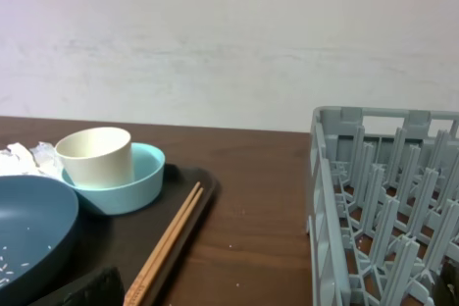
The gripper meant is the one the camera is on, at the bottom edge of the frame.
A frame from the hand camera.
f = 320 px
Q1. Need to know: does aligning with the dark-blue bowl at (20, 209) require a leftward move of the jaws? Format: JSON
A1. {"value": true}

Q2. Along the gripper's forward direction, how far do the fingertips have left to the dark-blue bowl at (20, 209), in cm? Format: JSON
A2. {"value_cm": 23.8}

